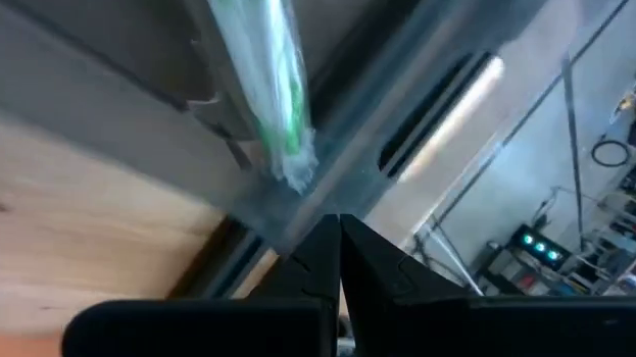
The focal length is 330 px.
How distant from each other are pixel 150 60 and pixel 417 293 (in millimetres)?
112

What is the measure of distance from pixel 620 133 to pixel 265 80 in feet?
14.334

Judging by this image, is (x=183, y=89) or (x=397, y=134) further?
(x=397, y=134)

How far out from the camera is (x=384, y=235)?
253mm

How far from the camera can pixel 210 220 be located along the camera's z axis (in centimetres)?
16.7

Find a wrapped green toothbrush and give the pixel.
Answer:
(270,75)

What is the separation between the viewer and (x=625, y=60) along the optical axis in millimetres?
2522

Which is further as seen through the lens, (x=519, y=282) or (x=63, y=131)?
(x=519, y=282)

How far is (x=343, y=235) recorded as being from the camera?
3.57 inches

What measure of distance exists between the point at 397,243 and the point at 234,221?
0.151m

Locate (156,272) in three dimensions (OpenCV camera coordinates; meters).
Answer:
(-0.081, 0.047, 0.165)

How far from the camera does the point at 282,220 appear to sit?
17.6 centimetres

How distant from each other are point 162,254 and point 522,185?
10.057 ft

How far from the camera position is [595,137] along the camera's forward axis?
3.069 metres

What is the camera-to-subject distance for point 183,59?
119 millimetres

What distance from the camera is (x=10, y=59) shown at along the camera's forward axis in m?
0.095

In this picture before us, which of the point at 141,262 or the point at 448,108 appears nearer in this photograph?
the point at 141,262

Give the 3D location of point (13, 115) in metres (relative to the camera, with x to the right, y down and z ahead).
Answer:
(-0.096, -0.020, 0.103)
